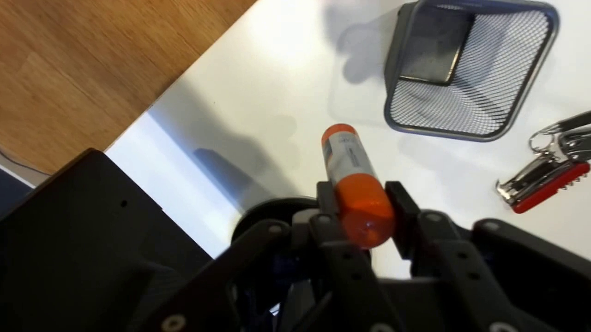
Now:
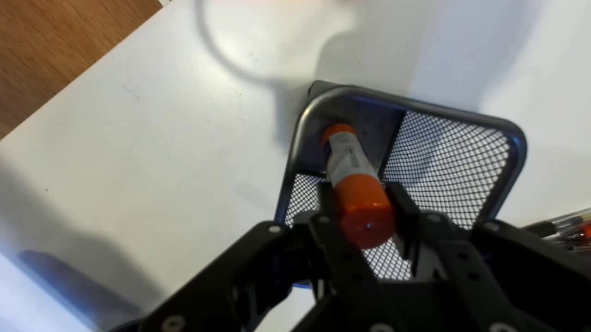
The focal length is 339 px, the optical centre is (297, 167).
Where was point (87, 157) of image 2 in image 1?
[242, 77]
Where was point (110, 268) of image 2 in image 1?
[252, 161]
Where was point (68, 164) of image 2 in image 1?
[229, 83]
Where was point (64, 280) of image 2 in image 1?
[222, 170]
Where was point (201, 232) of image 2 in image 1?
[316, 131]
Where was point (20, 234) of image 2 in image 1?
[195, 136]
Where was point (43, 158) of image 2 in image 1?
[214, 79]
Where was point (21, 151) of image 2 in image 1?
[200, 74]
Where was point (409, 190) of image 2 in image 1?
[474, 89]
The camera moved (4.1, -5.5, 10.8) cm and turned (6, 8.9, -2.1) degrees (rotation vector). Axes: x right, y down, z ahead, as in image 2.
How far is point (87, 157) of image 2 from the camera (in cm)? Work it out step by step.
Same point in image 1: (242, 77)
Lens distortion: small
Corrected for the turn = (242, 77) rotated by (-6, -8.9, 2.1) degrees = (191, 109)
Parallax in x = 191 − 87 = 104 px
Pixels from centre = 191 − 297 = -106 px
Depth = (focal length × move right − pixels from centre × move ahead) / parallax = (339 × 4.1 − (-106) × 10.8) / 104 = (1389.9 − (-1144.8)) / 104 = 2534.7 / 104 = 24.4 cm
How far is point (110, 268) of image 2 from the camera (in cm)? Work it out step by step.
Same point in image 1: (252, 161)
Lens distortion: small
Corrected for the turn = (252, 161) rotated by (-6, -8.9, 2.1) degrees = (196, 194)
Parallax in x = 196 − 110 = 86 px
Pixels from centre = 196 − 297 = -101 px
Depth = (focal length × move right − pixels from centre × move ahead) / parallax = (339 × 4.1 − (-101) × 10.8) / 86 = (1389.9 − (-1090.8)) / 86 = 2480.7 / 86 = 28.8 cm
